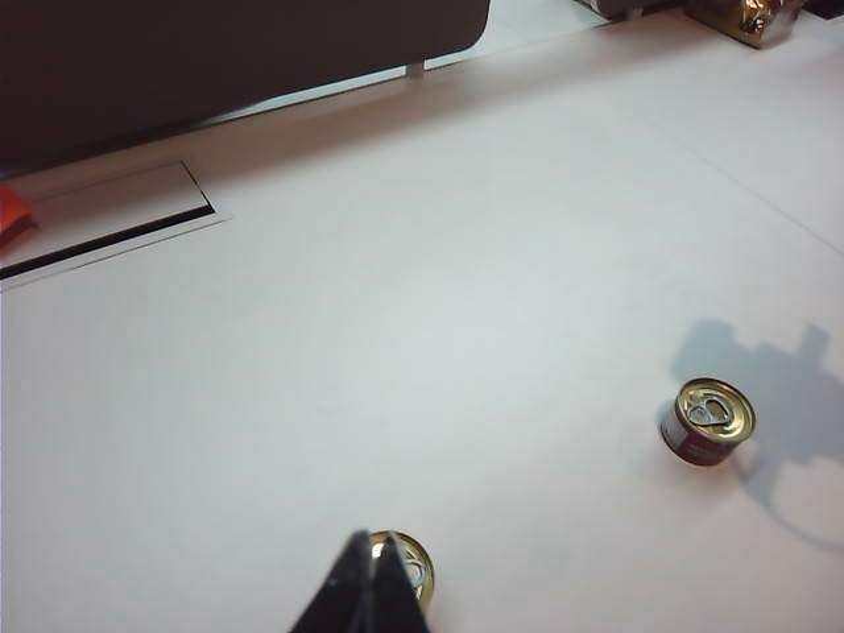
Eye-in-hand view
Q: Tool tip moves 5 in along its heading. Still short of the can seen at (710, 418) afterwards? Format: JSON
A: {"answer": true}
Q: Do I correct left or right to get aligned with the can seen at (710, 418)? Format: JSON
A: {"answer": "right"}
